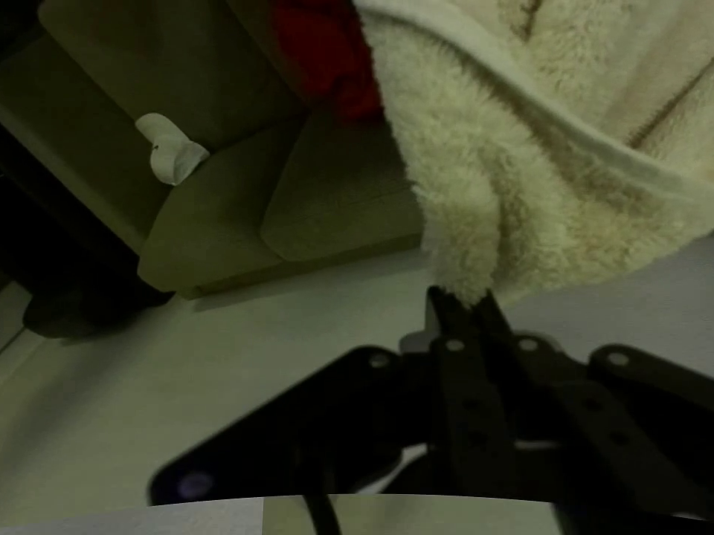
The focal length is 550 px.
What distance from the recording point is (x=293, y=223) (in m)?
1.11

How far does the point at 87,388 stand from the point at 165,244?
0.64 metres

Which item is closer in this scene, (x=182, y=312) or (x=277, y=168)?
(x=277, y=168)

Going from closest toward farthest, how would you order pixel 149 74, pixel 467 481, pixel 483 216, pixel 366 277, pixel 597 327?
pixel 467 481, pixel 483 216, pixel 597 327, pixel 366 277, pixel 149 74

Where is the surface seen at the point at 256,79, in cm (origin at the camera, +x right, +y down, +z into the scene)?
(-24.0, -45.4, 131.8)

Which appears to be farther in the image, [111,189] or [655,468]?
[111,189]

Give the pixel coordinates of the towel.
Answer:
(555, 171)

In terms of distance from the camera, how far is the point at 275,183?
1.26 metres

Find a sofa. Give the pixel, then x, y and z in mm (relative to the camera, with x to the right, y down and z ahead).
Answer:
(212, 223), at (-356, -109, 1349)

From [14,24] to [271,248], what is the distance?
38.24 inches

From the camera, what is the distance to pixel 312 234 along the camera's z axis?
1114 millimetres

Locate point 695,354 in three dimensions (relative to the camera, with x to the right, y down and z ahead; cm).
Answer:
(40.9, 10.6, 65.5)

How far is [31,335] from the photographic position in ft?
8.04

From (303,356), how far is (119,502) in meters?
0.53

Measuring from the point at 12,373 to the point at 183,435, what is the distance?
159.2 cm

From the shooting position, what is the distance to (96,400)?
1639 mm

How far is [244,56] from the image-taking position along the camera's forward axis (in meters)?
1.29

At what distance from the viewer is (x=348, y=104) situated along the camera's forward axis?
996 mm

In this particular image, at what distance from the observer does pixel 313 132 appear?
3.950 feet
